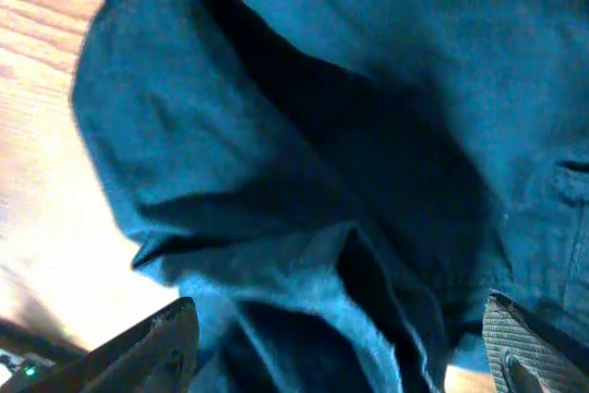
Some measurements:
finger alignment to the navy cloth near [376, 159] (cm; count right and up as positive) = 1.8, 1.5
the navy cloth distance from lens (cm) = 17.2
